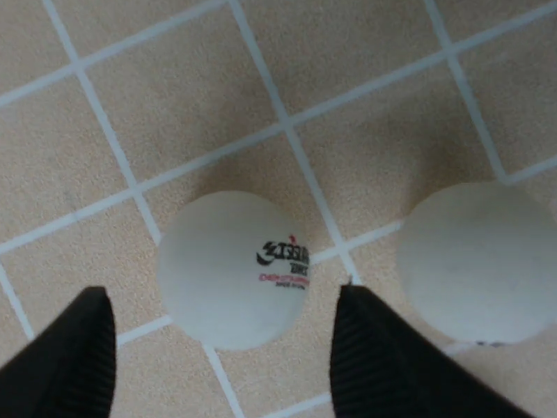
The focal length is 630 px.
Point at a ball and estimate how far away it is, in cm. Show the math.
Pixel: (232, 253)
Edges: (233, 191), (233, 350)
Span in the image = 350 - 191 = 159 px
Real span ≈ 3.9 cm
Distance = focal length * real span / span in the image = 630 * 3.9 / 159 = 15.5 cm
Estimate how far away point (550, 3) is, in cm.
17.2
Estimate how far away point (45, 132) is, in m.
0.186
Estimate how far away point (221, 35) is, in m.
0.179
